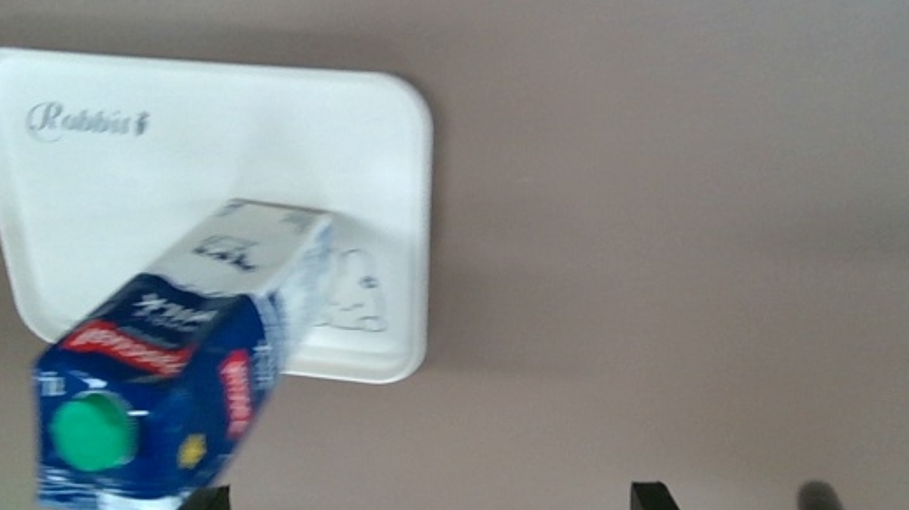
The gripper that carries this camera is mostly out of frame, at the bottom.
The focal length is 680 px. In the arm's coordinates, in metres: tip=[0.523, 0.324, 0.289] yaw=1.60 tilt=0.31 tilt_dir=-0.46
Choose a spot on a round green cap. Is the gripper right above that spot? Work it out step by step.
Round green cap: pixel (93, 430)
Spot straight below the gripper: (521, 173)
Error right in the image ≈ -0.158 m
Error up in the image ≈ -0.053 m
Image right, in the arm's axes = (cos(yaw), sin(yaw)) = (cos(1.60), sin(1.60)) = (-0.029, 1.000)
Image up, in the arm's axes = (-sin(yaw), cos(yaw)) = (-1.000, -0.029)
Move = error right * image right + error up * image up = -0.158 * (-0.029, 1.000) + (-0.053) * (-1.000, -0.029) = (0.058, -0.156) m
New position = tip + move = (0.523, 0.324) + (0.058, -0.156) = (0.581, 0.168) m
Distance to move = sqrt(0.058^2 + (-0.156)^2) = 0.166 m
Lined up (within 0.02 m)? 0.166 >= 0.02, so no
